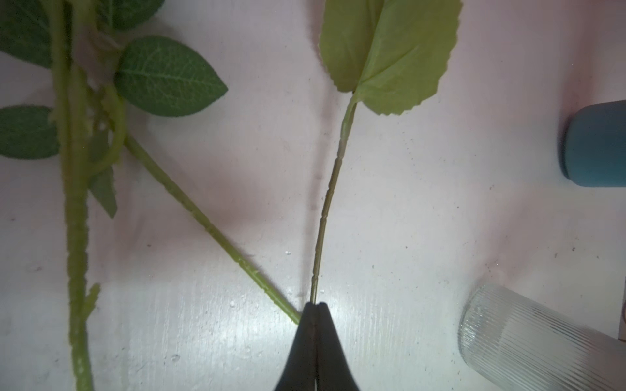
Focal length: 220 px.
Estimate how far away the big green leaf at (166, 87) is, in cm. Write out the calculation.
True span ~ 3.1 cm
Opposite edges: (154, 113), (187, 47)
Span in pixels = sqrt((187 - 154)**2 + (113 - 47)**2) = 74 px
Distance from the camera = focal length * true span / span in pixels = 220 * 3.1 / 74 = 9.2 cm
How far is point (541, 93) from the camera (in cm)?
25.6
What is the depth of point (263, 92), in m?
0.128
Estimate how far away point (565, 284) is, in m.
0.319
